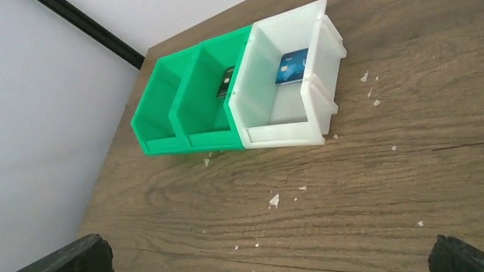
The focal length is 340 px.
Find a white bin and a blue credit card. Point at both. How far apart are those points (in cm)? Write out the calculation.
White bin: pixel (287, 115), depth ≈ 48.8 cm
Blue credit card: pixel (293, 62), depth ≈ 51.5 cm
Offset in the image plane ≈ 8.1 cm
Depth offset = 51.5 - 48.8 = 2.7 cm
Total distance = √(offset in the image plane² + depth offset²) = √(8.1² + 2.7²) = 8.5 cm
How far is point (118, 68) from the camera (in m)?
0.921
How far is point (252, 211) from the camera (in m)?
0.450
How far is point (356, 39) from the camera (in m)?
0.479
